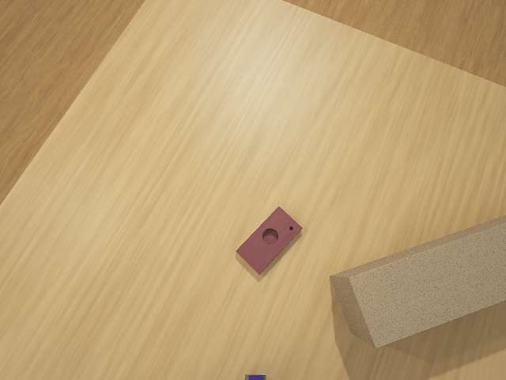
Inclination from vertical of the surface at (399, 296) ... 90 degrees
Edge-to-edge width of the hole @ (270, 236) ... 1.9 cm
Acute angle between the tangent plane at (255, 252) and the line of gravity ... 90 degrees
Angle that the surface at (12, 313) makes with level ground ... 0 degrees
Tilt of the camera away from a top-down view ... 15 degrees
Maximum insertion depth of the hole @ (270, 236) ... 0.8 cm
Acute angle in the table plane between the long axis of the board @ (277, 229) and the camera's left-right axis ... 46 degrees
